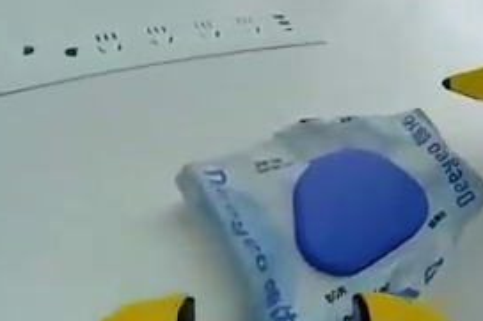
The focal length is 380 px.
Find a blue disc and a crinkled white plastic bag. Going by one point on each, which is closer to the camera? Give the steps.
Blue disc: at (359, 206), depth ≈ 22.3 cm
Crinkled white plastic bag: at (240, 190), depth ≈ 19.3 cm
Compare the depths: 19.3 < 22.3
Closer to the camera: crinkled white plastic bag
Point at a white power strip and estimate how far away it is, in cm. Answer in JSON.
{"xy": [23, 64], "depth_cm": 21.4}
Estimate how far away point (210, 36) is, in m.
0.300
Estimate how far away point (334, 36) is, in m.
0.372
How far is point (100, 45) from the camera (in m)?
0.250
